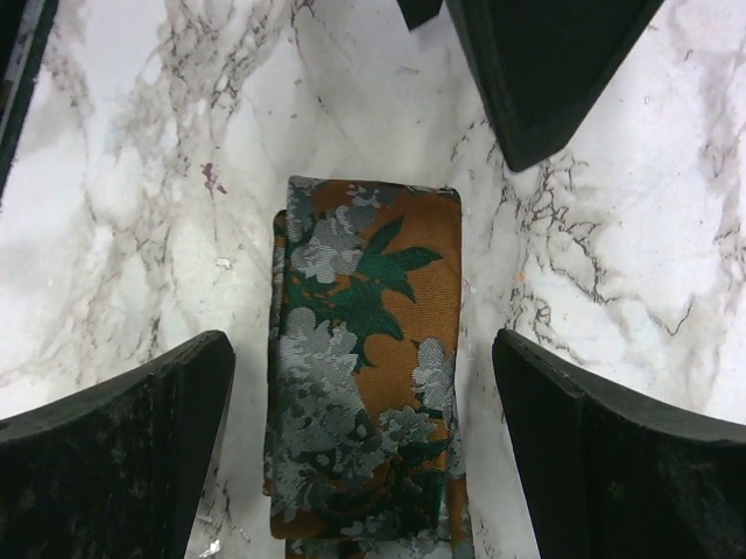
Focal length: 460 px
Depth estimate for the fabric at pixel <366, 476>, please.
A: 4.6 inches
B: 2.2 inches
A
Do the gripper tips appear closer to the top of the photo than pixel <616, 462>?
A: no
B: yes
B
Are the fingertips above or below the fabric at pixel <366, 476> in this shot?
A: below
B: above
B
